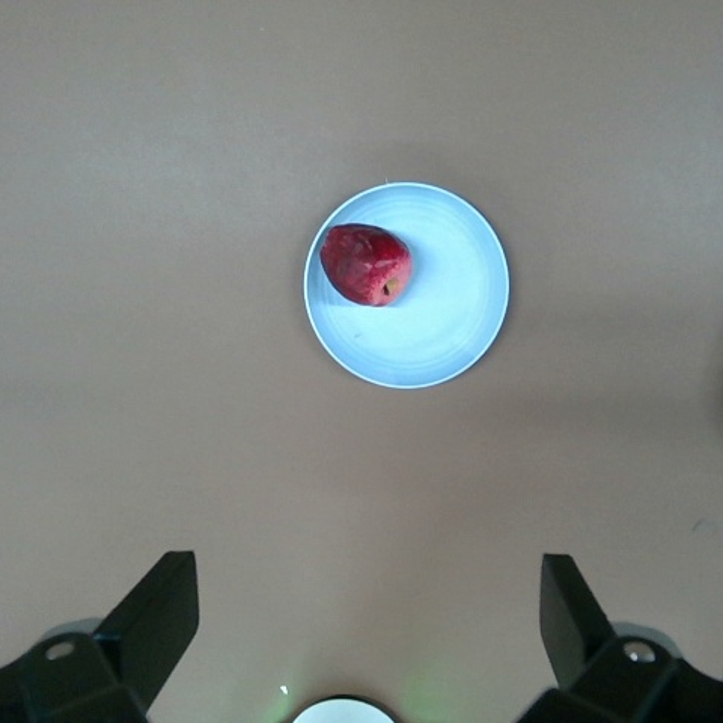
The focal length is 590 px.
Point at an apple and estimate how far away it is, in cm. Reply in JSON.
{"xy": [365, 264], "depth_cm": 51.1}
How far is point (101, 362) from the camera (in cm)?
61.6
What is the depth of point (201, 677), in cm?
69.9
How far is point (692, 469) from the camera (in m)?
0.626
